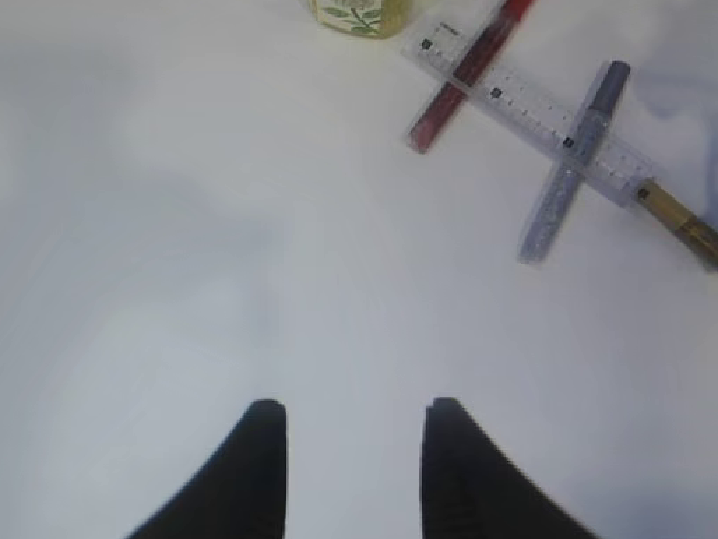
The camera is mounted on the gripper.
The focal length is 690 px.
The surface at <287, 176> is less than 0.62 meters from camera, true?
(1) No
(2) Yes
(2)
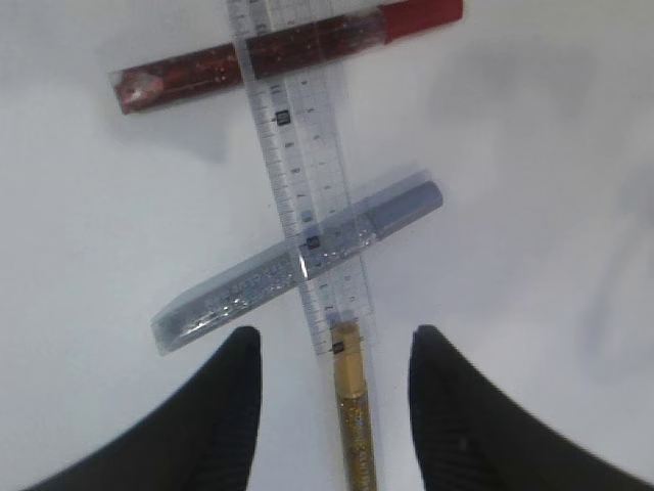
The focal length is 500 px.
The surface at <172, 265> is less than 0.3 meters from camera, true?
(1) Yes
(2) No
(1)
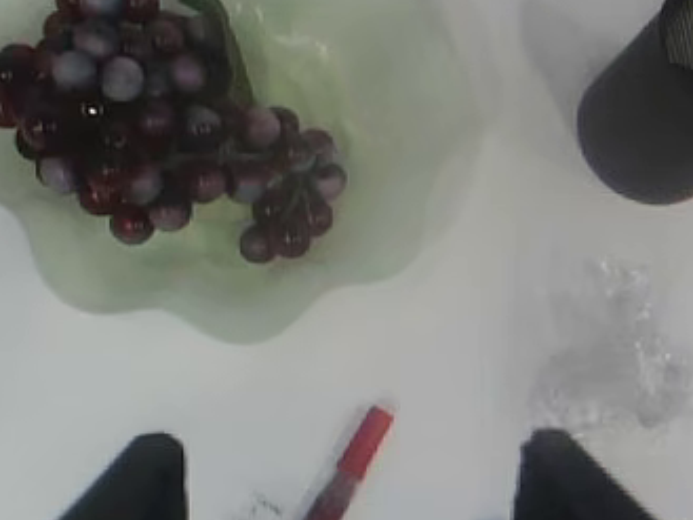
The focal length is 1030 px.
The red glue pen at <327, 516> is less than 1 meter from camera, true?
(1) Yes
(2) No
(1)
